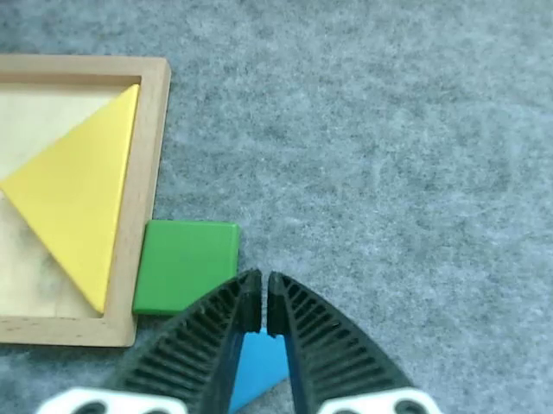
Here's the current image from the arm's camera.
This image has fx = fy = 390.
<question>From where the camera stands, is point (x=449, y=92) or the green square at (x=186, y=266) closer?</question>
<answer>The green square at (x=186, y=266)</answer>
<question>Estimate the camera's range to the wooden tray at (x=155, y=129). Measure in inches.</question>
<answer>6.5 in</answer>
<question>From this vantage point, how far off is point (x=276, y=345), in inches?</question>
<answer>5.4 in</answer>
